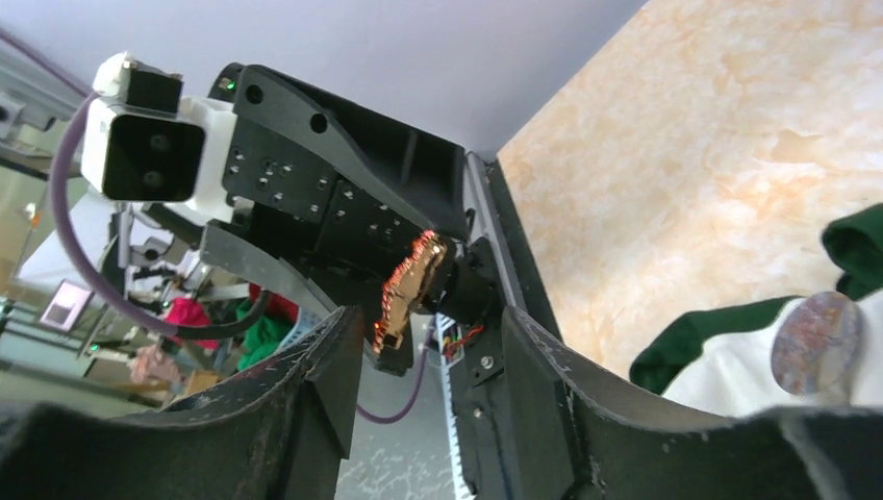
The shiny round badge at x=816, y=343 is positioned to the gripper's right.
The off-center distance of the garment at x=725, y=385 from the gripper centerline is 16 cm right.
Projected onto the approach axis, the distance from the fingertips to the garment at x=725, y=385 comes to 2 cm.
